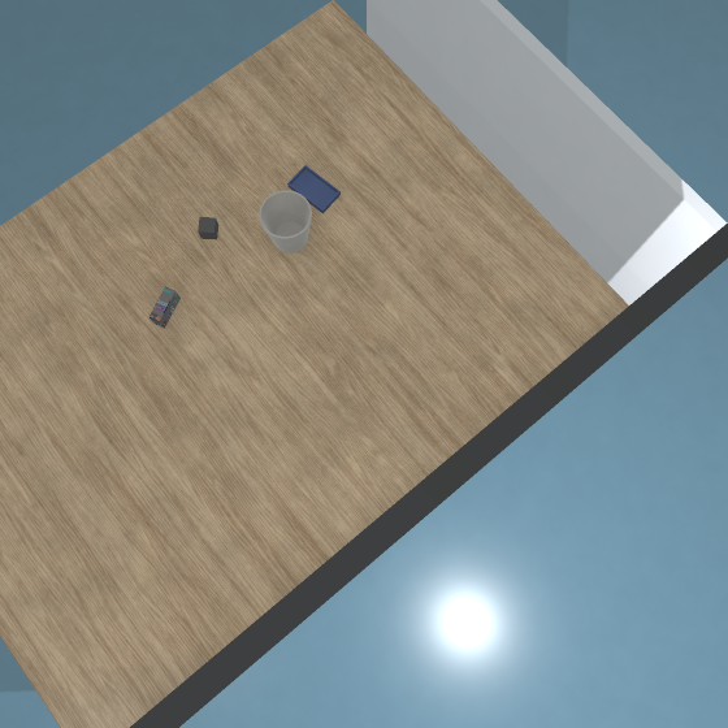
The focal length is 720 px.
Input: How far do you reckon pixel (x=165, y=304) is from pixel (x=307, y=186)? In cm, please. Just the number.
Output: 29.6
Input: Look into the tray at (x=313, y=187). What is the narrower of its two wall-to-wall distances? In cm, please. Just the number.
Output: 3.9
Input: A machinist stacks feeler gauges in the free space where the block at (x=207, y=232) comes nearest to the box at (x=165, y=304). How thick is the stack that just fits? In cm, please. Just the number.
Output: 10.1
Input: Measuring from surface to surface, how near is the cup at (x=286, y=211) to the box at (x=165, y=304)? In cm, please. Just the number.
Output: 16.1
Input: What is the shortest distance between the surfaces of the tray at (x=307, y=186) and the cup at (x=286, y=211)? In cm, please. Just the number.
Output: 3.4
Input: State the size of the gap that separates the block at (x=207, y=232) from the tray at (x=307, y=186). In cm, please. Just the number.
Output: 12.7
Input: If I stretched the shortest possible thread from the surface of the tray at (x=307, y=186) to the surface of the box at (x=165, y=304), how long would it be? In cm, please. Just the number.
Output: 24.8
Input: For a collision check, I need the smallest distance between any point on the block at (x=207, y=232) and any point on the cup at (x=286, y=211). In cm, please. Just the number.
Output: 8.3
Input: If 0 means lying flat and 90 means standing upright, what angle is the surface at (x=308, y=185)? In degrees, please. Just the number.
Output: 1
